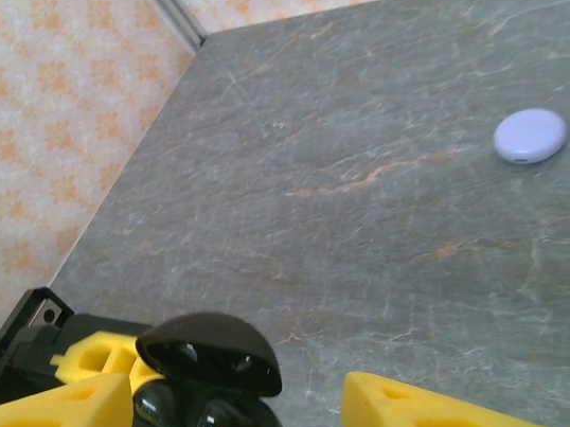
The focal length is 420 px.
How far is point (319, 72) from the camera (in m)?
0.552
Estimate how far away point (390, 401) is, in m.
0.074
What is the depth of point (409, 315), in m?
0.336
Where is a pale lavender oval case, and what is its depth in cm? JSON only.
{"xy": [529, 137], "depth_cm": 33.2}
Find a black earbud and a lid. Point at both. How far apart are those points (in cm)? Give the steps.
Black earbud: at (223, 426), depth ≈ 11.1 cm
Lid: at (213, 349), depth ≈ 11.7 cm
Offset across the image ≈ 1.9 cm
Depth offset = 11.7 - 11.1 = 0.6 cm
Total distance = √(offset across the image² + depth offset²) = √(1.9² + 0.6²) = 2.0 cm
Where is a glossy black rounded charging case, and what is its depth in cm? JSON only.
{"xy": [201, 415], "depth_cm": 11.4}
